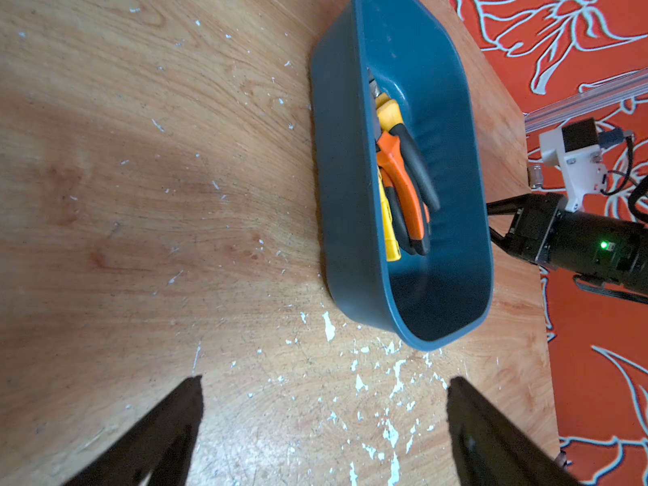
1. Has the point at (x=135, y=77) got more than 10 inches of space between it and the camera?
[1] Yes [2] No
[2] No
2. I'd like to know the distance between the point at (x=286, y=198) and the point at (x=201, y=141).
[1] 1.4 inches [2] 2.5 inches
[2] 2.5 inches
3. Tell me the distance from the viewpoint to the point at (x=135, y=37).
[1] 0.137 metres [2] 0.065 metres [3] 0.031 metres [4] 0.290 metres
[1] 0.137 metres
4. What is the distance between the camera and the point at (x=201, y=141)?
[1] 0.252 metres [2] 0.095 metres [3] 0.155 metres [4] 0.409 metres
[3] 0.155 metres
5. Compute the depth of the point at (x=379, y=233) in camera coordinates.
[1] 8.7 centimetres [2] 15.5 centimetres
[2] 15.5 centimetres
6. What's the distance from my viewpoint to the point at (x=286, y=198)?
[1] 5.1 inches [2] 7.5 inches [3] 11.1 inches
[2] 7.5 inches
